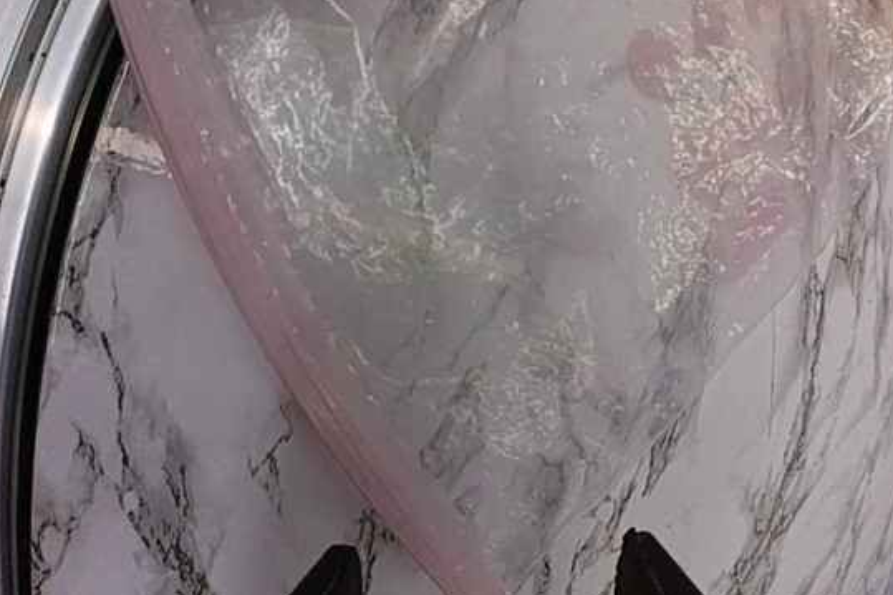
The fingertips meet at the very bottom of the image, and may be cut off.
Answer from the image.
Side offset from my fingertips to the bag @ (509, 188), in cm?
It comes to 0.9 centimeters to the right.
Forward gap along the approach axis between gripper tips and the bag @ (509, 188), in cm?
10.0 centimeters ahead.
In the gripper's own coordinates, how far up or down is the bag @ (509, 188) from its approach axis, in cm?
Looks like 3.9 centimeters up.
